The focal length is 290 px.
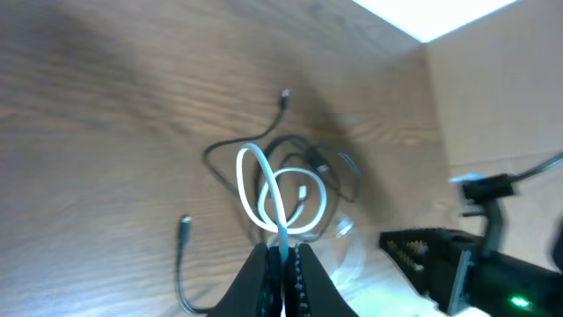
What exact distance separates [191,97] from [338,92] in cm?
31.2

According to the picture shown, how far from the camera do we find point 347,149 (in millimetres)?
554

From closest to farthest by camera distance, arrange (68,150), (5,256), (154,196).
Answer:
(5,256)
(68,150)
(154,196)

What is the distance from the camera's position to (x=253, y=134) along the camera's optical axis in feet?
1.350

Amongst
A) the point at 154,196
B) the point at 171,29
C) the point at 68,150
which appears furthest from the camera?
the point at 171,29

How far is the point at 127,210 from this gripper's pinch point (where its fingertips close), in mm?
251

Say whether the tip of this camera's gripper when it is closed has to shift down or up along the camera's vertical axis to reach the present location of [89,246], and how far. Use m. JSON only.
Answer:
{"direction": "down", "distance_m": 0.048}

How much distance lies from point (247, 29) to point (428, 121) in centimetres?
64.0

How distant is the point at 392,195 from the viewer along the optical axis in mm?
634

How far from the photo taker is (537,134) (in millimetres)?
735

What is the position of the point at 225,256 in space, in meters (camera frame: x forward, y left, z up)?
(0.350, 0.071, -0.120)

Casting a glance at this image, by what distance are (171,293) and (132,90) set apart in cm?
22.4

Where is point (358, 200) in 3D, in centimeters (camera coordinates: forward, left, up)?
(55.0, -14.3, -7.9)

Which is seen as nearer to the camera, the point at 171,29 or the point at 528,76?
the point at 171,29

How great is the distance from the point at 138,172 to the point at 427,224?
0.685 meters

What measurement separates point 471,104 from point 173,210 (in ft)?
2.898

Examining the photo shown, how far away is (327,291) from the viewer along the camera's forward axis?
0.209ft

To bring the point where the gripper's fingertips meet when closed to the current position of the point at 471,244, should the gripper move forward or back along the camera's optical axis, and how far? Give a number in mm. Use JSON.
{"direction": "forward", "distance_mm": 161}

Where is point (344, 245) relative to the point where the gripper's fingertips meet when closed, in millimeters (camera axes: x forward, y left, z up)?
(405, -107, -117)

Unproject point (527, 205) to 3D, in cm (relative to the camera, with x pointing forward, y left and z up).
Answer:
(74.9, -64.5, -12.3)

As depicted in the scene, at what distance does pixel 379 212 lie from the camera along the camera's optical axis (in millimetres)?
588

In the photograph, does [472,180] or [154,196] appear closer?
[472,180]

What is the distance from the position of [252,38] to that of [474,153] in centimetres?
74.8

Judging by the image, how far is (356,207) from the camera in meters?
0.542

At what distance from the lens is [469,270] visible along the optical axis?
0.251 m

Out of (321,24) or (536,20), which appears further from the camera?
(536,20)

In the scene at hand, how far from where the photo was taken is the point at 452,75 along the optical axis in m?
0.876
